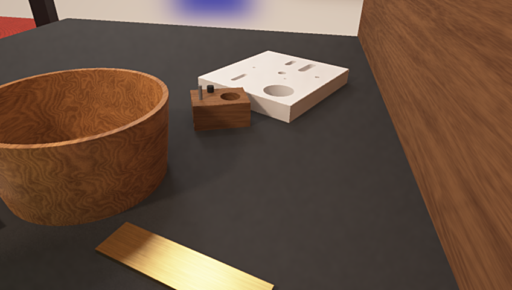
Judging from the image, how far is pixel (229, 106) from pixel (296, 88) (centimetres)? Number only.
11
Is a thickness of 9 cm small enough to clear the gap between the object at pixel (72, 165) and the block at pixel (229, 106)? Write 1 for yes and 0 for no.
0
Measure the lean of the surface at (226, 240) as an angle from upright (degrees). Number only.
90
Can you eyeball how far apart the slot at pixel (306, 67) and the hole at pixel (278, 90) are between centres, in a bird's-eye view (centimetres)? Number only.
11
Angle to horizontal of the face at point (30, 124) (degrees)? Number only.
83
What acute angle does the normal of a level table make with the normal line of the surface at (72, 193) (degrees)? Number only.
83
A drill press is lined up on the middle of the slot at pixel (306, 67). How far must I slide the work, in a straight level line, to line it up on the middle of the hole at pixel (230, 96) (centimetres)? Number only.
18
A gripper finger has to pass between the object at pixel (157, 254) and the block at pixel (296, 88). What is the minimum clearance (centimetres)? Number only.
22
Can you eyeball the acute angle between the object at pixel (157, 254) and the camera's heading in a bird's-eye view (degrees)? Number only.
65
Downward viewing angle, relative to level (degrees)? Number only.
31
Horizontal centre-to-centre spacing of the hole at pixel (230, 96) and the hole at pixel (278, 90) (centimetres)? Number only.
7
